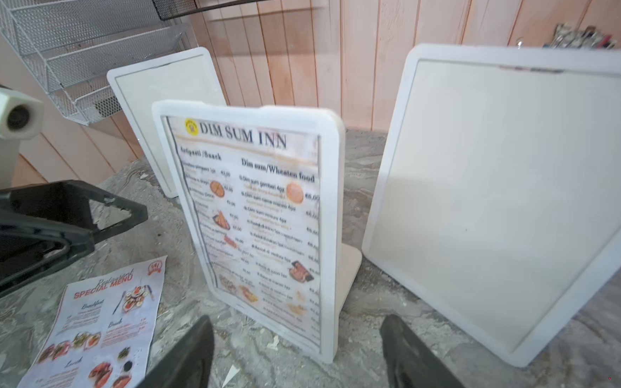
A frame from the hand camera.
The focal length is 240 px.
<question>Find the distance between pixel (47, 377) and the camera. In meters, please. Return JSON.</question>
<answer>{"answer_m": 0.251}</answer>
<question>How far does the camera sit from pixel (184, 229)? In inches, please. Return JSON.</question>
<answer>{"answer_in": 15.7}</answer>
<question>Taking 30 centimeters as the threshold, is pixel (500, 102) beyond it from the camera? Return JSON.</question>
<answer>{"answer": false}</answer>
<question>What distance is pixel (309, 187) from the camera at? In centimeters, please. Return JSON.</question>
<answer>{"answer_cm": 14.5}</answer>
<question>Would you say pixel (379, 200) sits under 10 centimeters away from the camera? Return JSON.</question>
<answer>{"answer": false}</answer>
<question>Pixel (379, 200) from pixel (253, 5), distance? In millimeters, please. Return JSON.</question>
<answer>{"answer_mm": 540}</answer>
